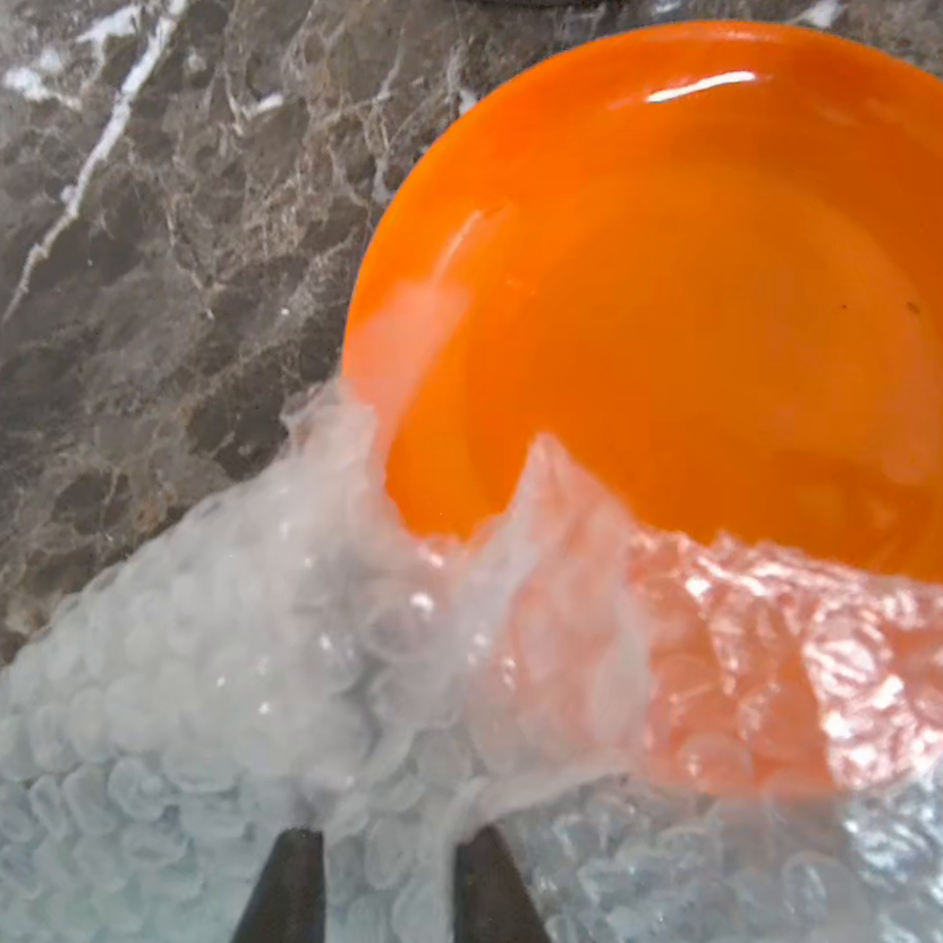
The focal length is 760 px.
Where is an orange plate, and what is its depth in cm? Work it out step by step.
Pixel: (776, 282)
Opposite edges: (722, 532), (815, 32)
Span in the image = √((815 - 722)² + (532 - 32)²) = 509 px
Physical span ≈ 10.3 cm
Distance = focal length × physical span / span in the image = 760 × 10.3 / 509 = 15.4 cm
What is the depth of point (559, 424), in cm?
16.5
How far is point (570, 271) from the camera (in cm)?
17.3
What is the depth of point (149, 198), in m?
0.20
